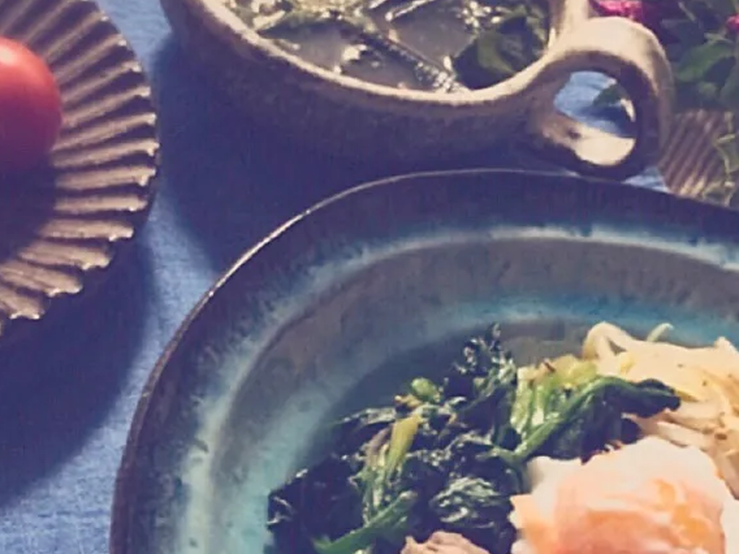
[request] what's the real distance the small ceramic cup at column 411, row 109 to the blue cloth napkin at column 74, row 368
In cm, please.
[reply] 11.4 centimeters.
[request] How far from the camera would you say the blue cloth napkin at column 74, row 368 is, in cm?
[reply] 49.9 centimeters.
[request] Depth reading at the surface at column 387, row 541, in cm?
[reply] 46.1 centimeters.
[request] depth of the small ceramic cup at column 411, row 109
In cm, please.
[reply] 52.5 centimeters.
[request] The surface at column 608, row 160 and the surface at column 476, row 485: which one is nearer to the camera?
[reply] The surface at column 476, row 485.
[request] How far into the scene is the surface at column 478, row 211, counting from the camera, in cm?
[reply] 49.3 centimeters.
